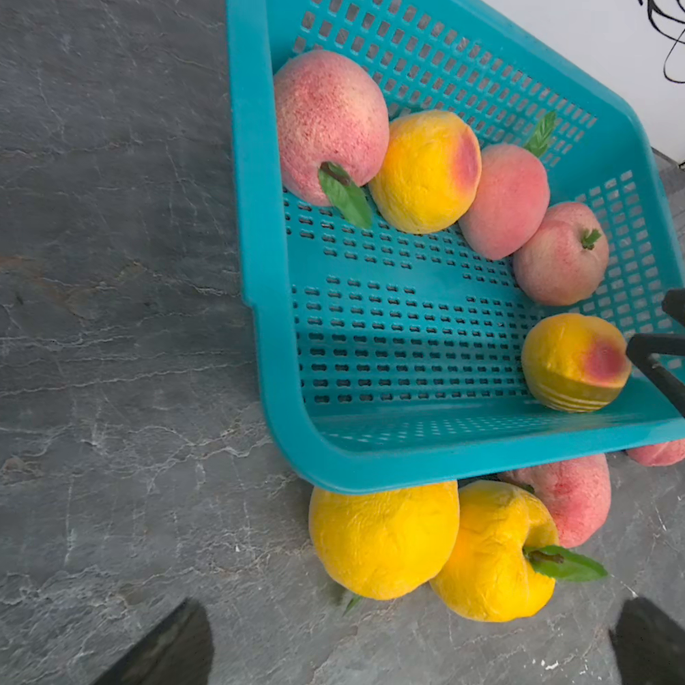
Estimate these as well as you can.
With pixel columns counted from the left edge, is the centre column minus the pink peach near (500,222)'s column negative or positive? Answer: negative
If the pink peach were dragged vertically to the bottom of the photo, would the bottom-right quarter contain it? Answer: yes
